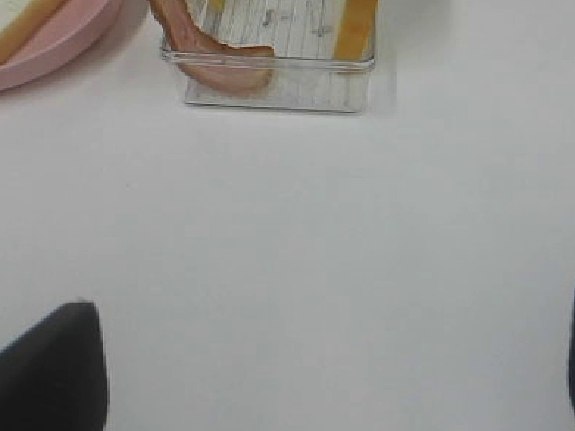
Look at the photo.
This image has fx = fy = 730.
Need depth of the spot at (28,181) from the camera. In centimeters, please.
45.1 cm

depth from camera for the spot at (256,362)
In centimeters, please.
38.0 cm

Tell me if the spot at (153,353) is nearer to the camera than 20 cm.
No

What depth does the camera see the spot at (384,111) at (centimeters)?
47.6 cm

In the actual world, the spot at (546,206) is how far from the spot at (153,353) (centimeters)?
23.5 cm

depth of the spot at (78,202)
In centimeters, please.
44.1 cm

